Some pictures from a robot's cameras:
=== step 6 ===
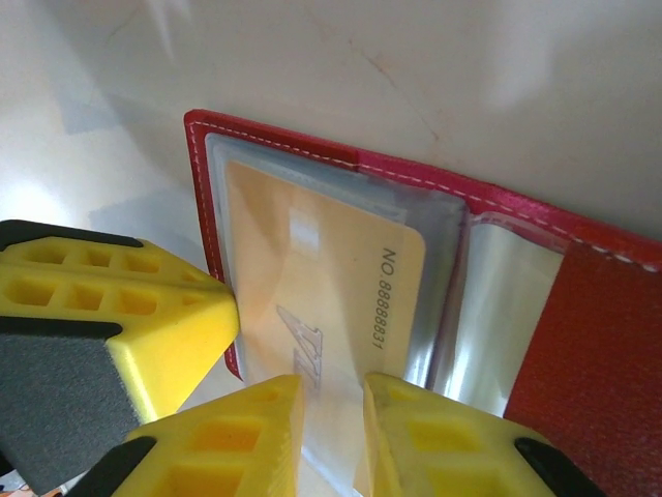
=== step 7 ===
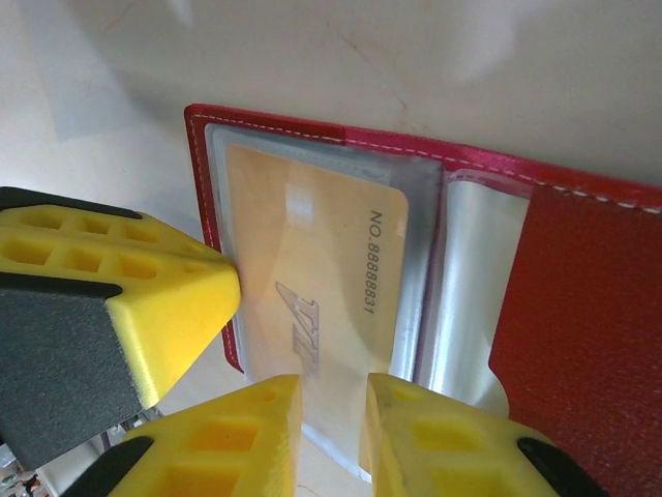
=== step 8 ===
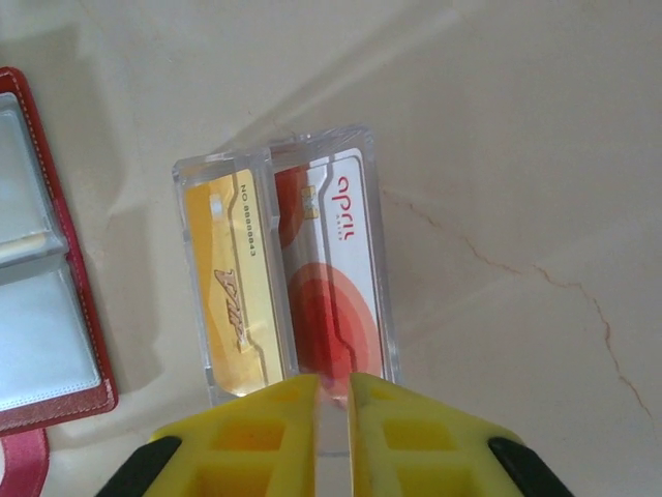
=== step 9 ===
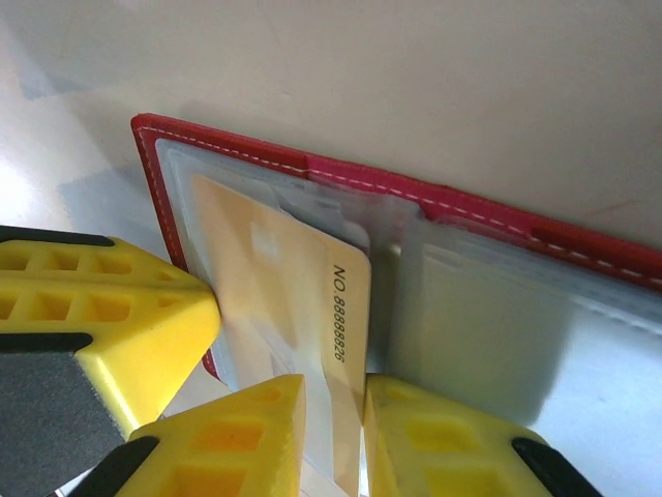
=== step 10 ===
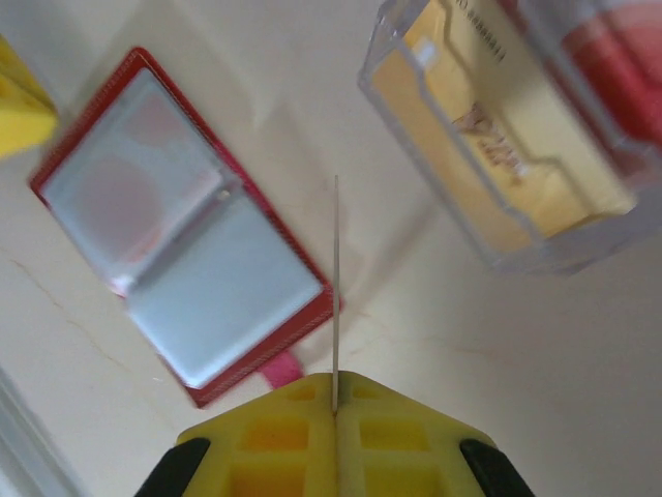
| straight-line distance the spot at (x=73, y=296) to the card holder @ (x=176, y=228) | 3.5 inches |
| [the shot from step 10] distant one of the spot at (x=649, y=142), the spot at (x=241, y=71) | the spot at (x=241, y=71) |
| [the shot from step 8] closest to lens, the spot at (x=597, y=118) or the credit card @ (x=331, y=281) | the credit card @ (x=331, y=281) |
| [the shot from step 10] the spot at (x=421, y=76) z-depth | 5.7 inches |
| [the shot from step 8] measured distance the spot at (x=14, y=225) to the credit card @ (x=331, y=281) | 5.6 inches |
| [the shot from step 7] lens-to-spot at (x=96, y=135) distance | 7.4 inches |
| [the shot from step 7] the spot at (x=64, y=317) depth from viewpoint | 3.5 inches |
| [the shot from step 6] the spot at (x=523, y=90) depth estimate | 2.4 inches |
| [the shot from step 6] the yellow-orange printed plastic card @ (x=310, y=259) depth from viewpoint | 3.6 inches |
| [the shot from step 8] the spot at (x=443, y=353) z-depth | 7.3 inches |
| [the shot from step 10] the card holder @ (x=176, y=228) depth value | 7.8 inches |
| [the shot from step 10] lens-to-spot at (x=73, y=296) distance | 9.2 inches |
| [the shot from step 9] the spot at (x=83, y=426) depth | 3.8 inches |
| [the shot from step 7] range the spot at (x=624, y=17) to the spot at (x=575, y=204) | 1.0 inches |
